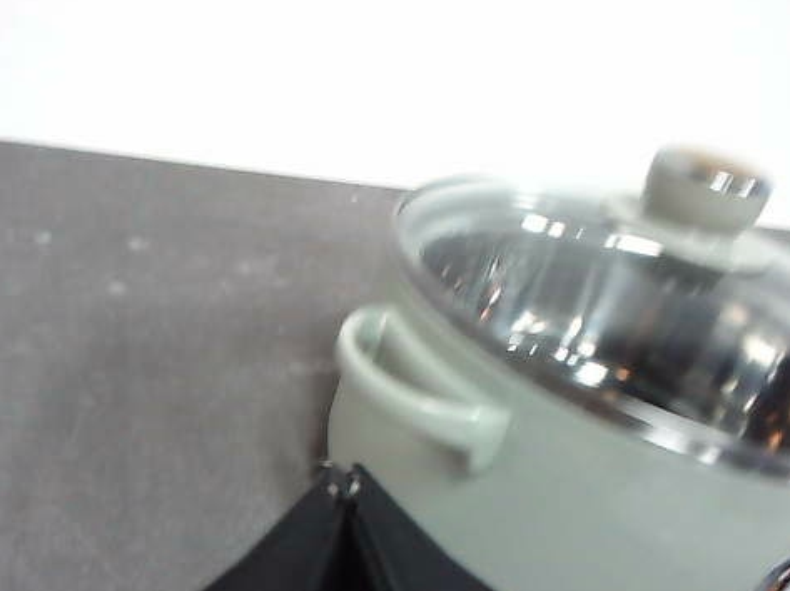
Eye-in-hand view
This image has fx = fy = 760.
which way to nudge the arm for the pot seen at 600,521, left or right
right

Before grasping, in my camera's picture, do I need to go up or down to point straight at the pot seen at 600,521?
down

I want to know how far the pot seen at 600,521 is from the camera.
9.5 inches

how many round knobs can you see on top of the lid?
there is one round knob on the lid.

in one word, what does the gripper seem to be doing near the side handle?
reaching

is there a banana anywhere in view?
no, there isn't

